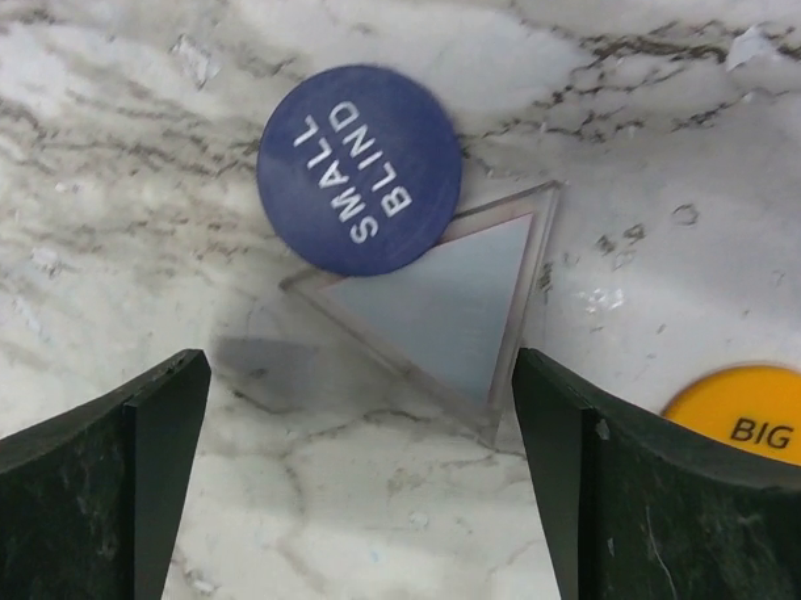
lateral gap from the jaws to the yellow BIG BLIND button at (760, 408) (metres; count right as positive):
0.104
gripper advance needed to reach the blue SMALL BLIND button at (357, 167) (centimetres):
2.4
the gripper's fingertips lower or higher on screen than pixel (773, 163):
lower
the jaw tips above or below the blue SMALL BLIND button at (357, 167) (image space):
below
